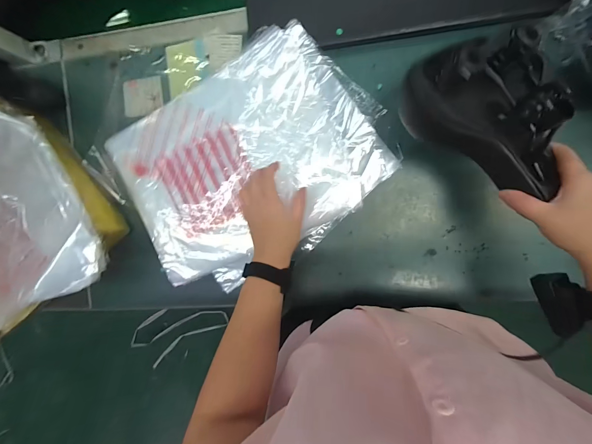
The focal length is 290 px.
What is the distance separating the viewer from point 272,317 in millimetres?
386

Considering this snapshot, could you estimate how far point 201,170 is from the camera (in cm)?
53.8

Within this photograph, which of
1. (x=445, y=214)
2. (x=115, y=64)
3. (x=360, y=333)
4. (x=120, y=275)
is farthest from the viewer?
(x=120, y=275)

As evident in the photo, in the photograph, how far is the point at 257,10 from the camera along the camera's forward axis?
1.599ft

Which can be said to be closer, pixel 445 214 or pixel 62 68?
pixel 445 214

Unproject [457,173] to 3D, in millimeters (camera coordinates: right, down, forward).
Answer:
(265, -80, 471)

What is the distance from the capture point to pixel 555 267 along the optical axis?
0.443 meters

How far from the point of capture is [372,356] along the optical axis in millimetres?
255

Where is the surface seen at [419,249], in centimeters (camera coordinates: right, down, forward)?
(21.2, 4.8, 49.3)

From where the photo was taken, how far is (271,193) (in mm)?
428

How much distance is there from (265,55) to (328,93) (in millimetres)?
124

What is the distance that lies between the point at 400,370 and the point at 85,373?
1.977 meters

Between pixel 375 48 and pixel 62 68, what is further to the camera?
pixel 62 68

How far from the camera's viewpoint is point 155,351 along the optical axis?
131.6 cm

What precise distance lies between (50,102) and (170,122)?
0.785 feet

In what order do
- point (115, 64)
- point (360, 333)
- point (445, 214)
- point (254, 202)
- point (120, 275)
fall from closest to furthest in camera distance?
point (360, 333)
point (254, 202)
point (445, 214)
point (115, 64)
point (120, 275)

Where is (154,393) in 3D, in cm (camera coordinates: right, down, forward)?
(-68.8, 83.2, 139.6)

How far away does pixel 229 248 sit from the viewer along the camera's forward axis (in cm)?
53.5

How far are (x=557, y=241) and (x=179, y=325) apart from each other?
4.556 ft

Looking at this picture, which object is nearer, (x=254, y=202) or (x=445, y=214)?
(x=254, y=202)

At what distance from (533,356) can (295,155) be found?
437 millimetres

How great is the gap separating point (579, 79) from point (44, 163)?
33.28 inches

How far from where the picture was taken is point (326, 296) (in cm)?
51.9
